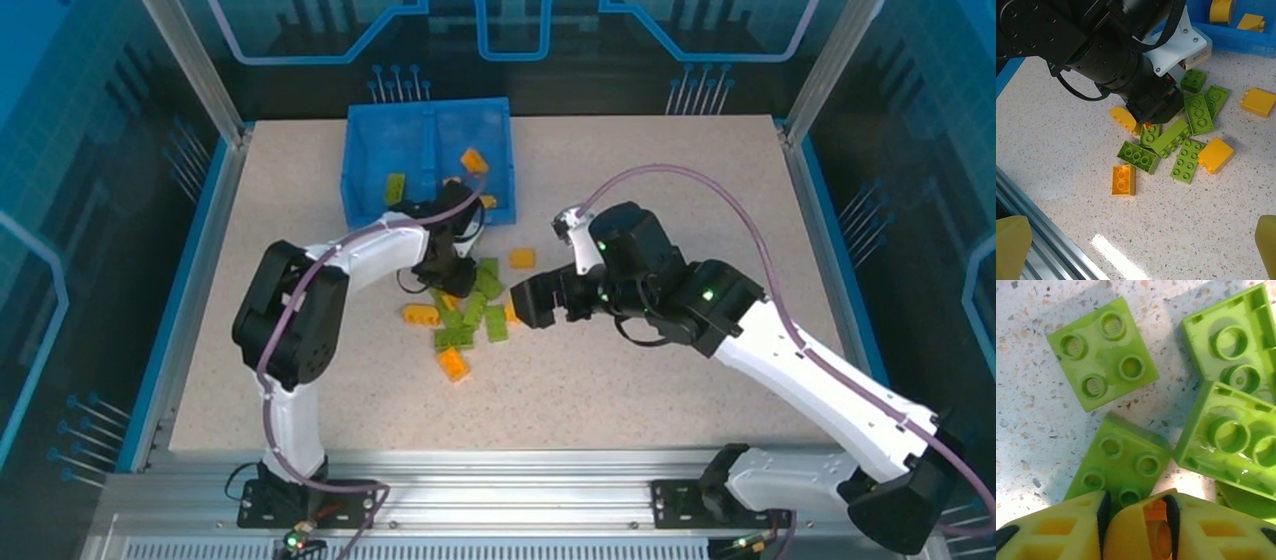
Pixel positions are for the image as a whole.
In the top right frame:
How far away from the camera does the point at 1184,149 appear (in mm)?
352

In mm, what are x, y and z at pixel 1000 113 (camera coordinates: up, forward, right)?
(66, 566, -334)

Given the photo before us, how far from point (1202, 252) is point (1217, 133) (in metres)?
0.171

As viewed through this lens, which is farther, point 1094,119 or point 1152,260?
point 1094,119

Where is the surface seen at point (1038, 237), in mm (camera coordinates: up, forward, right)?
(-174, 407, -174)

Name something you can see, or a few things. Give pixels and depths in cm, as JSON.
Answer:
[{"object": "legos", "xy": [1170, 137], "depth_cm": 34.6}]

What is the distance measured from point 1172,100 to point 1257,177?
0.158 m

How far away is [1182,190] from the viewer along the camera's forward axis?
34.0 centimetres

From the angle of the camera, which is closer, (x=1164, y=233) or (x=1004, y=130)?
(x=1164, y=233)

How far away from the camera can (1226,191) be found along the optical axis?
0.317 meters

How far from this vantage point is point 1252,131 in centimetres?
33.1

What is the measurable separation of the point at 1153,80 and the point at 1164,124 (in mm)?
124

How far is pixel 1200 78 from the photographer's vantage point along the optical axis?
1.219 ft

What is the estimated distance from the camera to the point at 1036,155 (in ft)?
1.555

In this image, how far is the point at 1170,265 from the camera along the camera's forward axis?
0.312 metres

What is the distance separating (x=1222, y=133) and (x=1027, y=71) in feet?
1.631

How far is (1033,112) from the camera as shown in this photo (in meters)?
0.521

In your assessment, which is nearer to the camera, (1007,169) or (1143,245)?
(1143,245)
